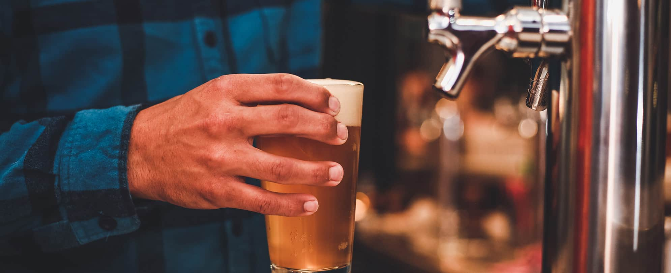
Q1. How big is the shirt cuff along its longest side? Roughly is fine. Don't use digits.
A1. Four inches

